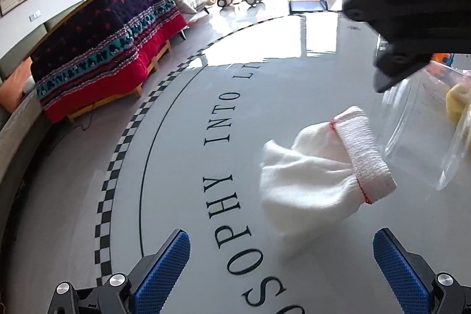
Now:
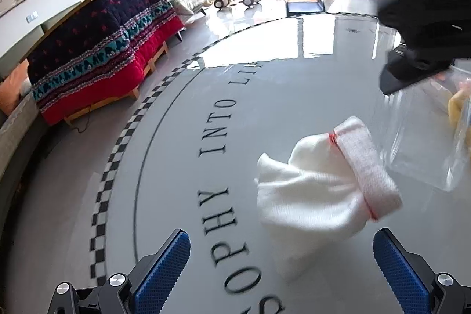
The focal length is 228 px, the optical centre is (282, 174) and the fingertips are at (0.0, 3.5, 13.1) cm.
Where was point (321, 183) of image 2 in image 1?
[319, 166]
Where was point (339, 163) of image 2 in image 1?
[337, 148]
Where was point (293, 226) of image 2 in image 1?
[291, 204]
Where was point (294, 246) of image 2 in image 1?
[296, 225]
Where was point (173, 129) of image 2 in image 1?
[179, 121]
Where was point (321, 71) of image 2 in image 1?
[324, 67]
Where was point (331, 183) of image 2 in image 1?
[328, 167]
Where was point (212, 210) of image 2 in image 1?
[216, 195]
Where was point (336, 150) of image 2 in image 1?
[335, 135]
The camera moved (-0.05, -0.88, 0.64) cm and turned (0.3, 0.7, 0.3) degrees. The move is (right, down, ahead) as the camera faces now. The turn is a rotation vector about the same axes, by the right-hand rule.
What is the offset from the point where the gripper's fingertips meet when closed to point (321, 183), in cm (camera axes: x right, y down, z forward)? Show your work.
Match in image 1: (319, 166)
Lens distortion: small
Corrected for the turn = (319, 166) rotated by (-0.3, -0.7, -0.3) degrees = (316, 167)
Disparity in y = 167 - 183 = -16 px
Pixels from centre = 167 - 174 = -7 px
Depth = (focal length * move down - pixels from centre * move ahead) / disparity = (228 * (-0.88) - (-7) * 0.64) / (-16) = (-200.64 - (-4.48)) / (-16) = -196.16 / (-16) = 12.3 cm
Right of the camera = (x - centre x) * depth / focal length = (321 - 282) * 12.3 / 228 = 2.1 cm
Down from the camera = (y - centre y) * depth / focal length = (183 - 174) * 12.3 / 228 = 0.5 cm
From the fingertips = (right, down, depth) - fingertips = (2.1, 0.5, 12.3) - (0.0, 3.5, 13.1) = (2.1, -3.0, -0.8) cm
Between the fingers? no
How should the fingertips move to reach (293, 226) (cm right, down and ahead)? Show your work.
Match in image 1: (291, 204)
Lens distortion: small
Corrected for the turn = (291, 204) rotated by (-0.3, -0.7, -0.3) degrees = (288, 205)
Disparity in y = 205 - 226 = -21 px
Pixels from centre = 205 - 174 = 31 px
Depth = (focal length * move down - pixels from centre * move ahead) / disparity = (228 * (-0.88) - 31 * 0.64) / (-21) = (-200.64 - 19.84) / (-21) = -220.48 / (-21) = 10.5 cm
Right of the camera = (x - centre x) * depth / focal length = (293 - 282) * 10.5 / 228 = 0.5 cm
Down from the camera = (y - centre y) * depth / focal length = (226 - 174) * 10.5 / 228 = 2.4 cm
From the fingertips = (right, down, depth) - fingertips = (0.5, 2.4, 10.5) - (0.0, 3.5, 13.1) = (0.5, -1.1, -2.6) cm
Between the fingers? maybe
